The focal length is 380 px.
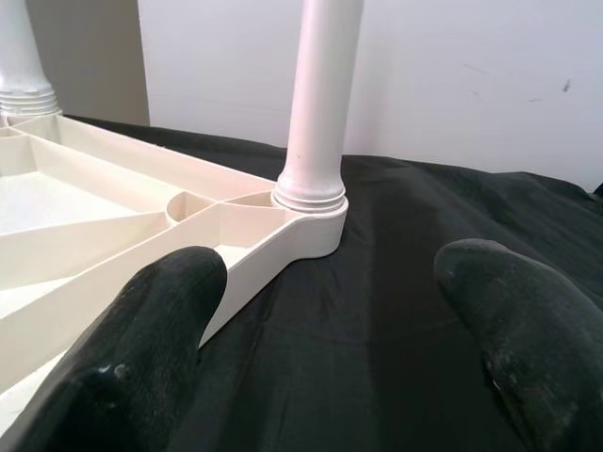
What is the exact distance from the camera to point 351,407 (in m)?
0.175

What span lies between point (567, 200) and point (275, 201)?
342mm

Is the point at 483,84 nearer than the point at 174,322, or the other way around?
the point at 174,322

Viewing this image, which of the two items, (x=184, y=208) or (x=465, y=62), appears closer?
(x=184, y=208)

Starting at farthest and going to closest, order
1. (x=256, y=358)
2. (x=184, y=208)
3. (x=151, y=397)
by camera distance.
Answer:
(x=184, y=208), (x=256, y=358), (x=151, y=397)

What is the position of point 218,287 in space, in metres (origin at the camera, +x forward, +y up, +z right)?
(0.096, -0.017, -0.021)

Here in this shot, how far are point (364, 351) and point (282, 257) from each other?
0.083 metres

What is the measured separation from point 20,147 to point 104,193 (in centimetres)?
11.4

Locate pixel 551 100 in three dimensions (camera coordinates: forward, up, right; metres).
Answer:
(0.447, 0.142, 0.296)

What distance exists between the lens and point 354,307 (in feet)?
0.793

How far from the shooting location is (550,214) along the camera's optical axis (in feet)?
1.279

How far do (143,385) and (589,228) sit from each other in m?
0.432

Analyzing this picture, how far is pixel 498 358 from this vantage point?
7.2cm

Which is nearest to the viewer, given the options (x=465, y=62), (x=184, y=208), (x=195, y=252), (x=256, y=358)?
(x=195, y=252)

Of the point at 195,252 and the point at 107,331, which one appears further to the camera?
the point at 195,252

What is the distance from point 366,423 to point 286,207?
0.486 ft

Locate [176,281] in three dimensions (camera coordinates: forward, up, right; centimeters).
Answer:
(7.9, -1.2, -2.6)

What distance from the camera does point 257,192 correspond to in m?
0.299

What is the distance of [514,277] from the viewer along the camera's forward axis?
0.076 metres

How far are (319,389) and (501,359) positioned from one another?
12.9 centimetres

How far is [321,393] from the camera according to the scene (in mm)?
182

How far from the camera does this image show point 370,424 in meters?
0.168

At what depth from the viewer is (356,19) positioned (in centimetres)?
23.3
